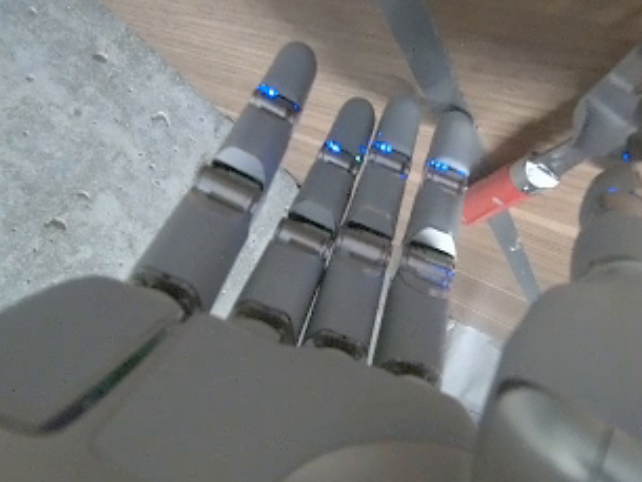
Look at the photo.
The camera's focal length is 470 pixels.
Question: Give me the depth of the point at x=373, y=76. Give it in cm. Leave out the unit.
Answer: 17.8

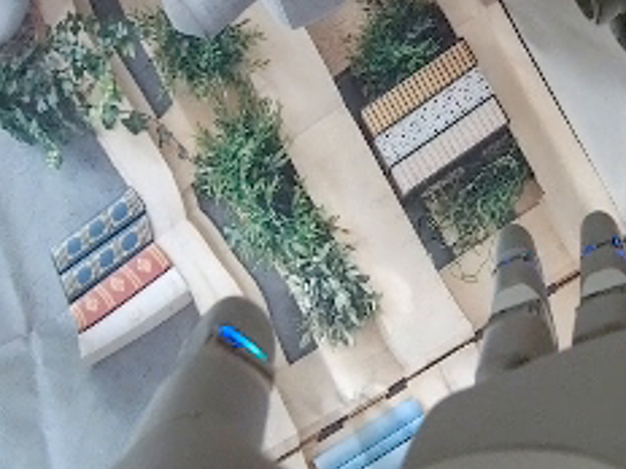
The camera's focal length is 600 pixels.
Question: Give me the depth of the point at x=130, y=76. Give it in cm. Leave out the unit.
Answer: 73.4

